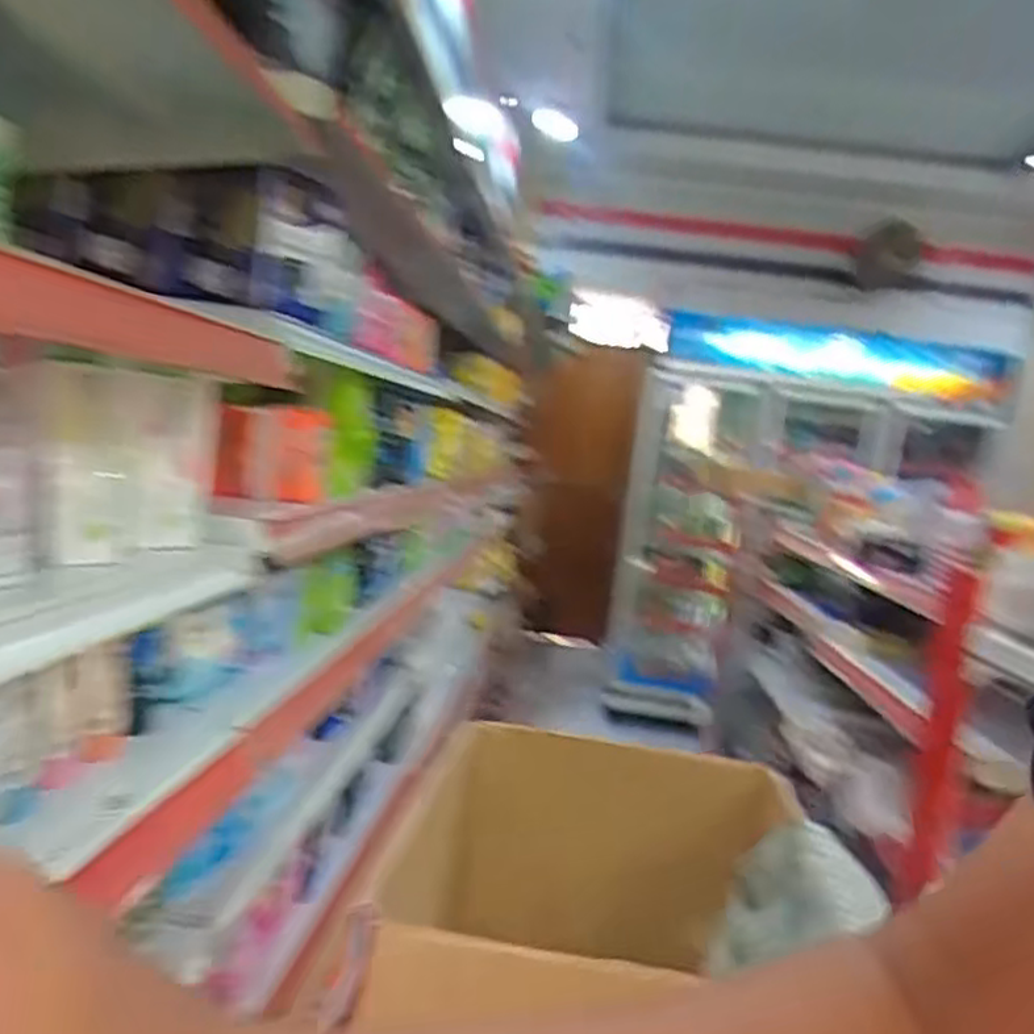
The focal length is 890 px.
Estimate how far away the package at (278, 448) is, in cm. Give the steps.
Opposite edges: (215, 453), (327, 453)
Physical size ≈ 11.3 cm
Apparent size = 327 - 215 = 112 px
Depth = focal length · physical size / apparent size = 890 · 11.3 / 112 = 89.8 cm
